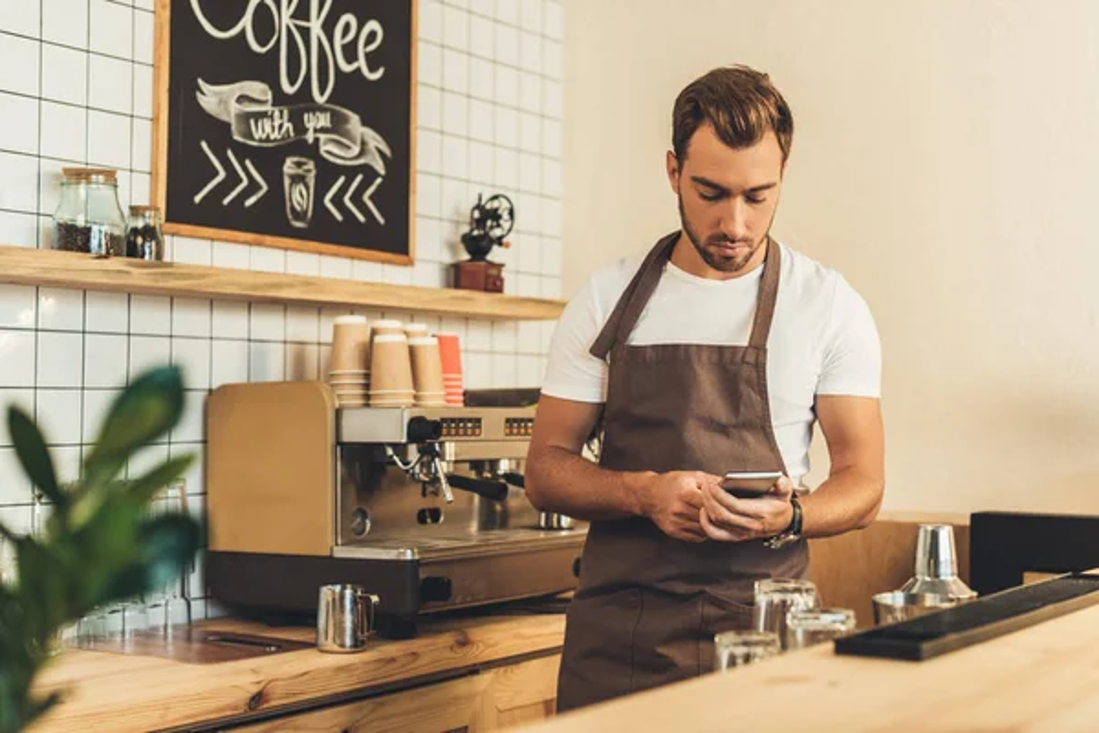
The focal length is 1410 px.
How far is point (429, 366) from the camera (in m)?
3.08
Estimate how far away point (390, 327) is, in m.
3.06
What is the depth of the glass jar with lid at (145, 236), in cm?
277.0
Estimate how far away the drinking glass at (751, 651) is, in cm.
126.7
